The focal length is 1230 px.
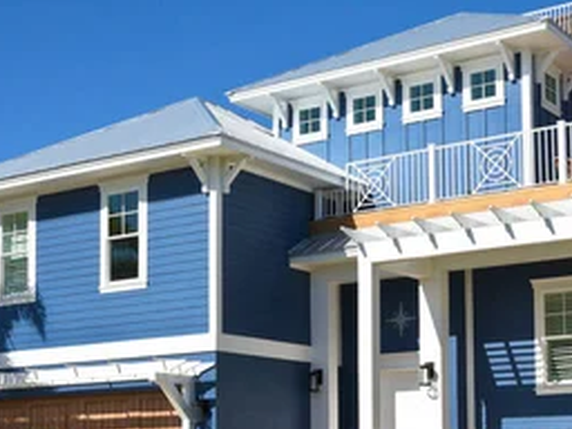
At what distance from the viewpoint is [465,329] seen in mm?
18082

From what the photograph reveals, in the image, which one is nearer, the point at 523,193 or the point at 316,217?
the point at 523,193

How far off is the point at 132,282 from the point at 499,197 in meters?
5.63

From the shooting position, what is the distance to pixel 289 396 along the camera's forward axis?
1857 centimetres

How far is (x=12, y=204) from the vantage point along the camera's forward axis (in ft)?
67.1

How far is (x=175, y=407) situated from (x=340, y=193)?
14.8ft

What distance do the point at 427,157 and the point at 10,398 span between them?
765cm

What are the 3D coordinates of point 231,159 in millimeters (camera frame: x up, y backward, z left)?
(782, -17863, 778)

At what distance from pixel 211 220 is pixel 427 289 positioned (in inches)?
130

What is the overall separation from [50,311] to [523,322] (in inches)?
291

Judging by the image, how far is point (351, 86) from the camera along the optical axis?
21.8 metres

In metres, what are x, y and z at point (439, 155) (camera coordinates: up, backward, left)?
(0.94, -19.53, -2.44)

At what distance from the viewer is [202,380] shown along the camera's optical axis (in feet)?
56.7

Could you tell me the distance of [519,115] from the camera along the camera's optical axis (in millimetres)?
19699

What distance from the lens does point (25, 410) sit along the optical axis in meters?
19.8

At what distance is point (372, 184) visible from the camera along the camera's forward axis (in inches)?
754

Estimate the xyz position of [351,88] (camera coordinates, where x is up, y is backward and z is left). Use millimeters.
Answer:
(2226, -21825, -1169)

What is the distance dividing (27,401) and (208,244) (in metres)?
4.41

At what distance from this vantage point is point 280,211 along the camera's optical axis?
747 inches
